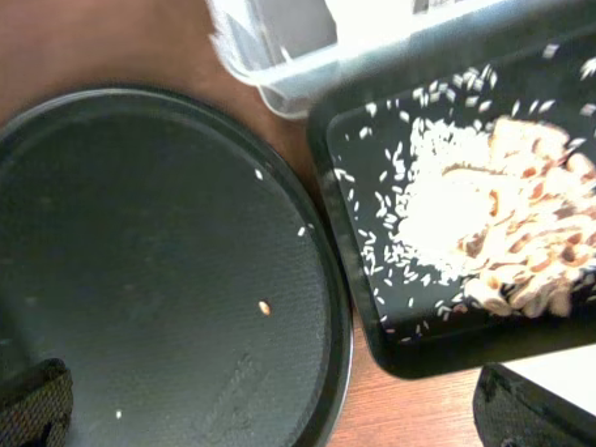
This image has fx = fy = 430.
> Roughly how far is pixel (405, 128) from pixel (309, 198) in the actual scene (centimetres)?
Approximately 8.0 cm.
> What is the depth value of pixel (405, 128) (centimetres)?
Roughly 28.9 cm.
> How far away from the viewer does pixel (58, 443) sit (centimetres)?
8.7 cm.
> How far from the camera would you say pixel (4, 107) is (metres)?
It's 0.342 m away.
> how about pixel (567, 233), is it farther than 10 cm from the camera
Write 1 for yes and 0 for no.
1
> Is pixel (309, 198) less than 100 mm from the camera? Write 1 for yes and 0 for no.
0
